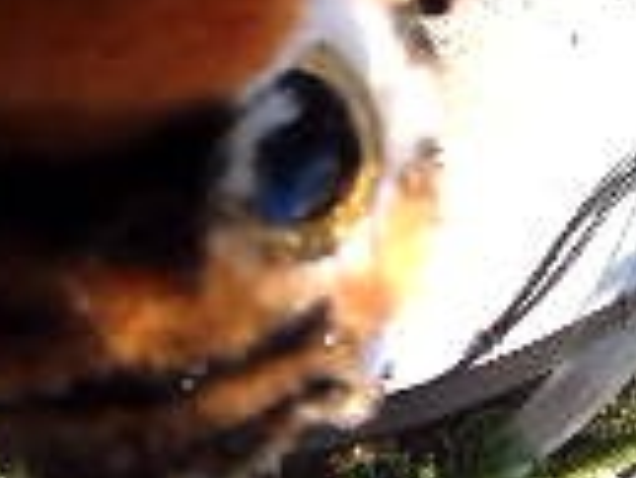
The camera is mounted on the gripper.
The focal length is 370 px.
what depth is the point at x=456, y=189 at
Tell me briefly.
About 0.159 m from the camera.

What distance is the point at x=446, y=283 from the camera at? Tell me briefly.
About 0.205 m.

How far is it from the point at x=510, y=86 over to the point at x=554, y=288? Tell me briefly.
0.200 m or so.

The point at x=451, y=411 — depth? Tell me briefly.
It's 1.818 m away.

